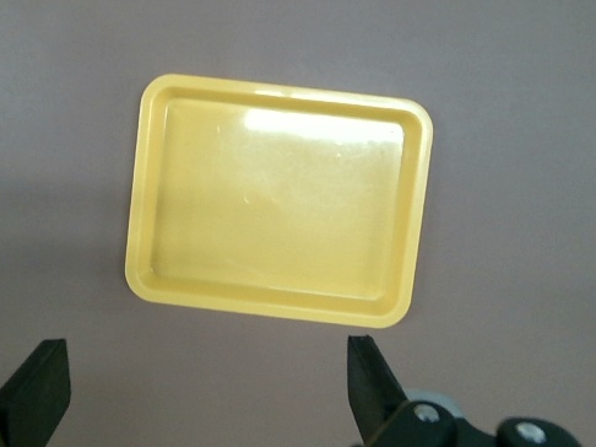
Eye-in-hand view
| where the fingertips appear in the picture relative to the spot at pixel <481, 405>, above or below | Above |
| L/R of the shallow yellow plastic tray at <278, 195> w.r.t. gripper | Right |
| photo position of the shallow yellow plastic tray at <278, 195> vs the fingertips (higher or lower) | Higher |
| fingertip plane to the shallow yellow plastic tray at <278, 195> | 16 inches |
